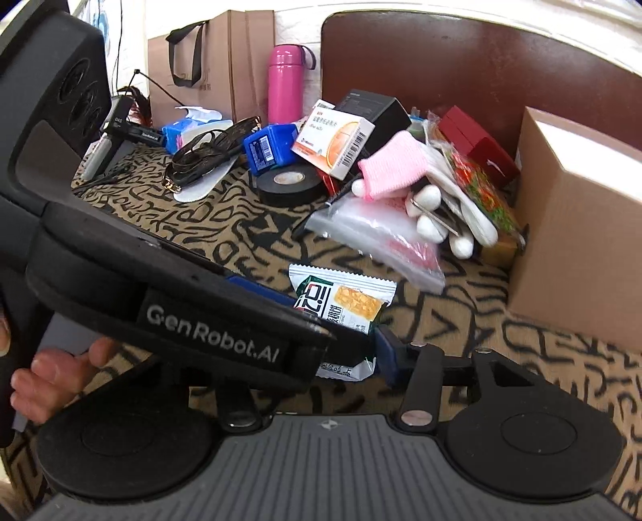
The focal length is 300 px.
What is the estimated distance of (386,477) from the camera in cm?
3.9

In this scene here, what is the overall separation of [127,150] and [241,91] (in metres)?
0.28

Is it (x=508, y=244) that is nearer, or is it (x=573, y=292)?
(x=573, y=292)

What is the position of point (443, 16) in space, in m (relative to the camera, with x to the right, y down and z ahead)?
(0.166, -0.354, 0.304)

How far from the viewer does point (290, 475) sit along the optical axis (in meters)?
0.04

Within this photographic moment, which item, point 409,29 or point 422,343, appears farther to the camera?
point 409,29

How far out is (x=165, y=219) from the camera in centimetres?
30.8

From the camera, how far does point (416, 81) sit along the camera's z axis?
38.7 cm

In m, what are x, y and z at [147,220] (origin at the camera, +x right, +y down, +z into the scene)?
(-0.214, -0.045, 0.304)

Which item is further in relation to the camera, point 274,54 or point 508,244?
point 274,54

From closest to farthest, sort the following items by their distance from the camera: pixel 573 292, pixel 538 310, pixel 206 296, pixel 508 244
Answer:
1. pixel 206 296
2. pixel 573 292
3. pixel 538 310
4. pixel 508 244

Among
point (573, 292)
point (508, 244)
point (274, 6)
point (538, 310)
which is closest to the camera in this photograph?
point (573, 292)

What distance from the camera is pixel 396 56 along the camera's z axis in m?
0.38

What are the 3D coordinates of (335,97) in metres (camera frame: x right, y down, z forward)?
(0.010, -0.285, 0.476)

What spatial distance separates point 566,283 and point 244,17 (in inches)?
23.46

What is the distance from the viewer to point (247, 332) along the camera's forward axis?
7.0 cm

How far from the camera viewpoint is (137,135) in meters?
0.47

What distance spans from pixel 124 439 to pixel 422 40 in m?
0.51

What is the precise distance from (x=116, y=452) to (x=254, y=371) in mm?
43

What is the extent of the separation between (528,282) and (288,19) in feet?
1.90

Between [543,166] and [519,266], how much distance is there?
0.08 metres

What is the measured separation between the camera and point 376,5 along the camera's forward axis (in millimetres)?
352

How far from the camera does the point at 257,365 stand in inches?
2.93
